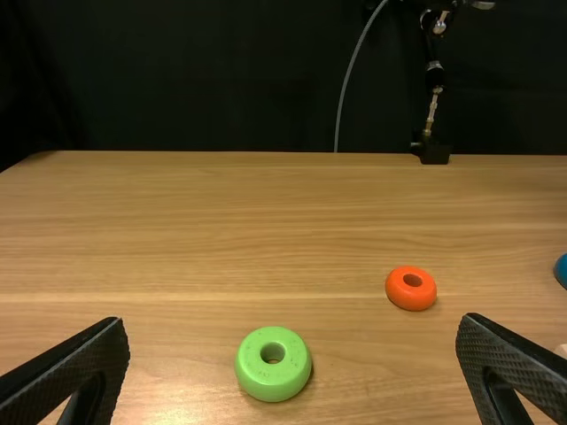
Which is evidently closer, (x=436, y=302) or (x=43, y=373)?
(x=43, y=373)

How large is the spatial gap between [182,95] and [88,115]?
188 millimetres

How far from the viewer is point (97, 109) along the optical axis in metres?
0.654

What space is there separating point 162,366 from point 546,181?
59.5cm

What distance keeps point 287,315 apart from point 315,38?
0.511m

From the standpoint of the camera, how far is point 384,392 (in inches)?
9.18

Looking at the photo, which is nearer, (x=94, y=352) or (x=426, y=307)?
(x=94, y=352)

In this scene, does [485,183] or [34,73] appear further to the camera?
[34,73]

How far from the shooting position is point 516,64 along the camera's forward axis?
65.1 cm

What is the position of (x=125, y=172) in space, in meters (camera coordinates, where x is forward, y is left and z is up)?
(0.526, 0.246, 0.059)

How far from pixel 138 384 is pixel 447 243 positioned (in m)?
0.329

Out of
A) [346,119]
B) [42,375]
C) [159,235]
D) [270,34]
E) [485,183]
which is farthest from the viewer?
[346,119]

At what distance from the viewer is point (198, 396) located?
228 mm

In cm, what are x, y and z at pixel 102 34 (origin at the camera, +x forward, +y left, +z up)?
(59.1, 31.7, 30.5)

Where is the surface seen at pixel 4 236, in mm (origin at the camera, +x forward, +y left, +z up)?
(377, 309, -29)

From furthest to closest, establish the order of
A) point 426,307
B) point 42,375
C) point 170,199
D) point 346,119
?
point 346,119 > point 170,199 > point 426,307 > point 42,375

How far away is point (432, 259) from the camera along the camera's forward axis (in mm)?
360

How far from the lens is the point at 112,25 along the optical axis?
0.585 metres

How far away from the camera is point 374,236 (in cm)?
39.3

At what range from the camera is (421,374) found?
0.807ft

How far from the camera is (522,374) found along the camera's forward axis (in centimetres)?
6.1

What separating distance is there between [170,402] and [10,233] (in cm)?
29.8

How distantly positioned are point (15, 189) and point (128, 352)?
51.5 cm
